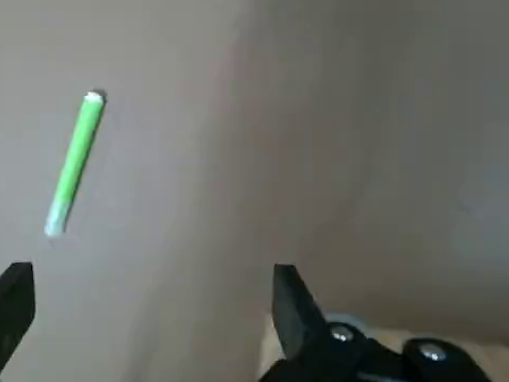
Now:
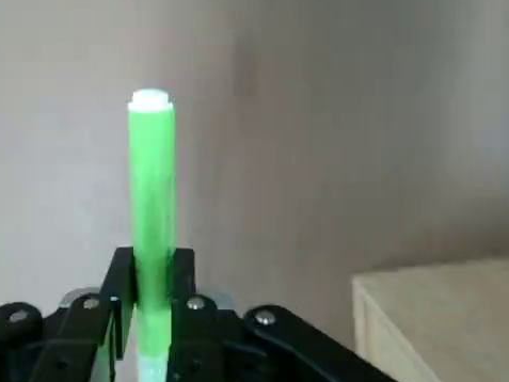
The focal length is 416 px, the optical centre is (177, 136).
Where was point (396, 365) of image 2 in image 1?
out of view
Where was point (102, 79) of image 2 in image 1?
[79, 74]
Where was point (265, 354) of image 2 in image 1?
on the gripper
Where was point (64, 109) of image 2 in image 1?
[35, 94]
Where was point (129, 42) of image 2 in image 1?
[113, 43]
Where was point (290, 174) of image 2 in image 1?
[243, 213]
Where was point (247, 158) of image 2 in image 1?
[203, 186]
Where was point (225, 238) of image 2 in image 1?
[164, 260]
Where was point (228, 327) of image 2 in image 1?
on the gripper
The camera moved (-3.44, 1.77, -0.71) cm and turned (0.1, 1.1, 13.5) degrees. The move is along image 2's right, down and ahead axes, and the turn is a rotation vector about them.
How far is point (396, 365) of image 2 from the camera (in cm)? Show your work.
In image 1: out of view, so can't triangulate
Depth by eye ≈ 28.7 cm
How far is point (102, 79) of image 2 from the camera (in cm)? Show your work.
In image 1: (79, 74)
Lens distortion: small
Corrected for the turn = (79, 74) rotated by (-0.1, -1.1, -13.5) degrees = (59, 100)
Parallax in x = 59 − 102 = -43 px
Pixels from centre = 59 − 177 = -118 px
Depth = (focal length × move right − pixels from centre × move ahead) ÷ parallax = (416 × (-3.44) − (-118) × (-0.71)) ÷ (-43) = (-1431.04 − 83.78) ÷ (-43) = -1514.82 ÷ (-43) = 35.2 cm
